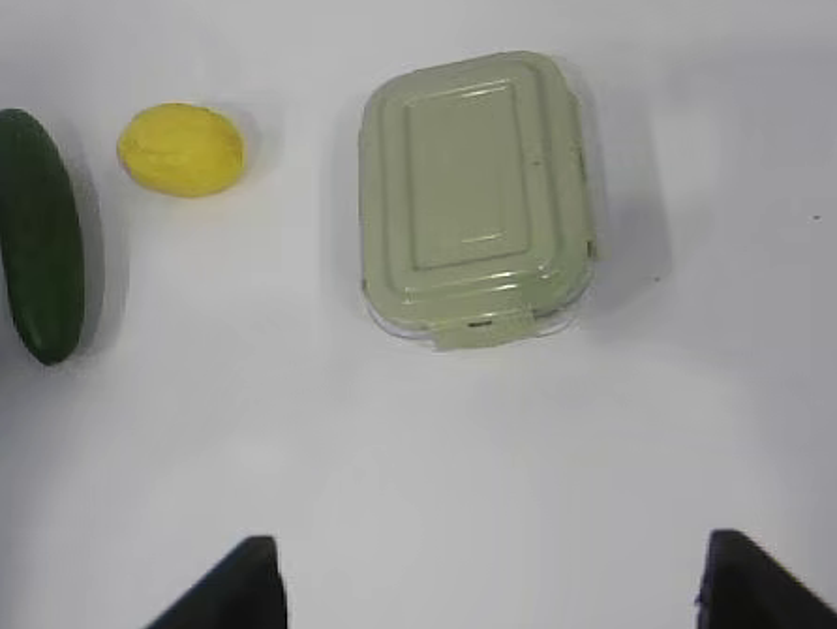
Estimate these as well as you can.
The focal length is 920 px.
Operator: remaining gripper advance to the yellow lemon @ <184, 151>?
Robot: About 40.7cm.
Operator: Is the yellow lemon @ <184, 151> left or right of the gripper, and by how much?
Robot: About 15.2cm left, I think.
